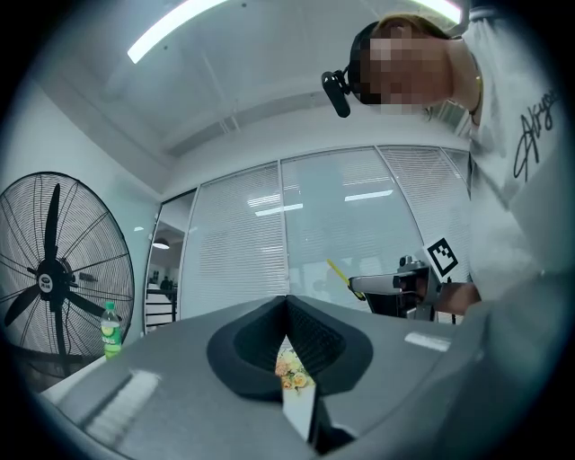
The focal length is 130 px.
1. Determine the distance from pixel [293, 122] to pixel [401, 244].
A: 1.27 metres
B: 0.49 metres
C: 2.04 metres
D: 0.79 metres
C
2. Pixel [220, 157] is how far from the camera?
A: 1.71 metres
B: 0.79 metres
A
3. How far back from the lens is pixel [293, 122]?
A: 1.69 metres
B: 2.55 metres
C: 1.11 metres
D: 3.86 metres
A
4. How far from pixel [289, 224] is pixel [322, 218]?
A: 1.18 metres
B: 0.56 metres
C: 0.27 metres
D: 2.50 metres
C
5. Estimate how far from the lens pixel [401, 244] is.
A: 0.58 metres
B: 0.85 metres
B
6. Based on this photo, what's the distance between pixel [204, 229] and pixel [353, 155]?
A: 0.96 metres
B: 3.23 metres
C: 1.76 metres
C
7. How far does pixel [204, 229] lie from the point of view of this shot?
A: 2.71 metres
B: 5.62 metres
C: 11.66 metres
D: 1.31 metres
D
